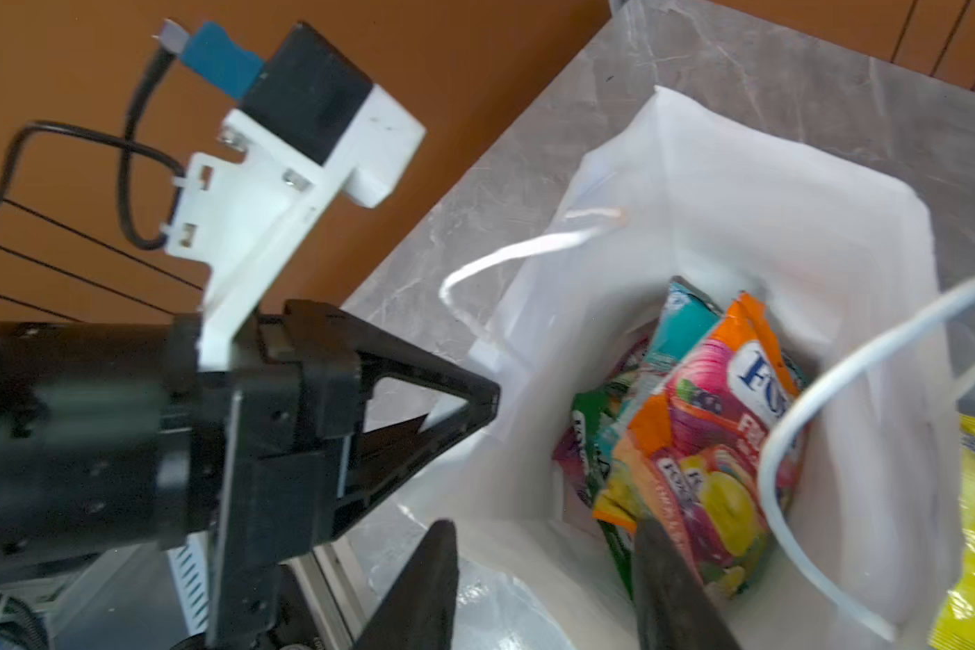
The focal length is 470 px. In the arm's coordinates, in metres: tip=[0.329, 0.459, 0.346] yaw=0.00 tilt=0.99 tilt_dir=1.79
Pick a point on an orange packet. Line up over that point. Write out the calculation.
Orange packet: at (714, 443)
Where the gripper would land: (676, 548)
Offset right in the image: about 0.037 m
Offset up in the image: about 0.053 m
Image right, in the arm's axes = (cos(yaw), sin(yaw)) = (cos(0.00), sin(0.00)) = (1.000, 0.000)
Image up, in the arm's axes = (-sin(yaw), cos(yaw)) = (0.000, 1.000)
Move = offset right * image right + offset up * image up = 0.037 * (1.000, 0.000) + 0.053 * (0.000, 1.000) = (0.037, 0.053) m
Goal = tip + move = (0.329, 0.459) + (0.037, 0.053) = (0.366, 0.512) m
Length of the move = sqrt(0.037^2 + 0.053^2) = 0.065 m
Lined up before the move (within 0.02 m)? 0.065 >= 0.02, so no
